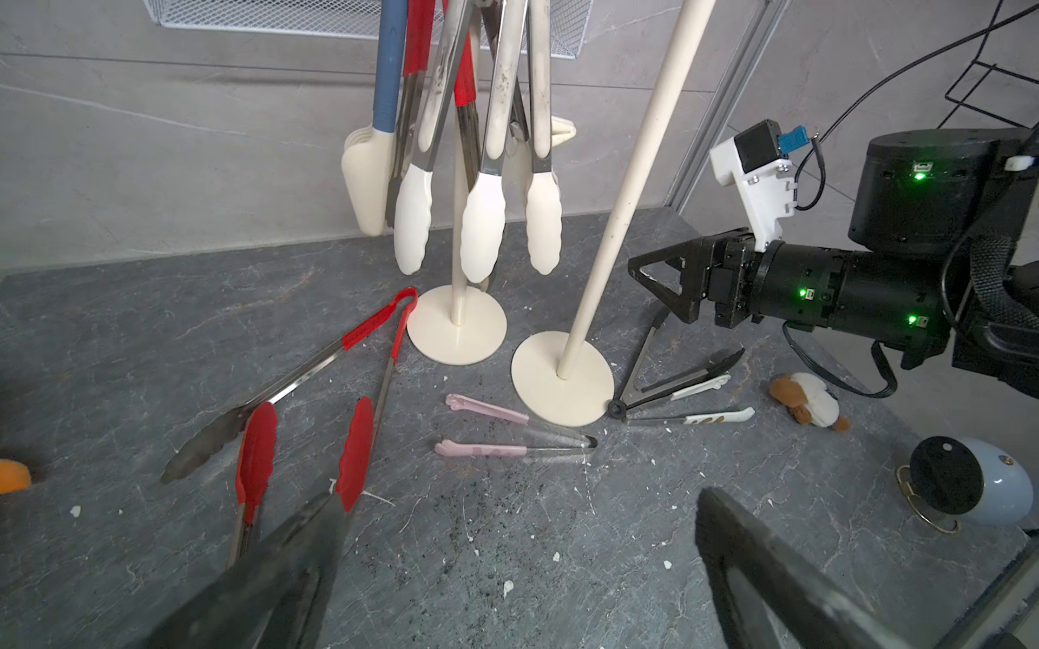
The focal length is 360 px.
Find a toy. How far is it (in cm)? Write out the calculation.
Location: (799, 390)
Opposite edges: (796, 419), (827, 388)
Apparent size = √((827 − 796)² + (419 − 388)²) = 44 px
Physical size ≈ 6.0 cm
Depth = focal length × physical size / apparent size = 360 × 6.0 / 44 = 49.1 cm
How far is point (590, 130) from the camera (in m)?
0.682
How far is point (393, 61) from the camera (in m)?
0.270
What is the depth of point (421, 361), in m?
0.469
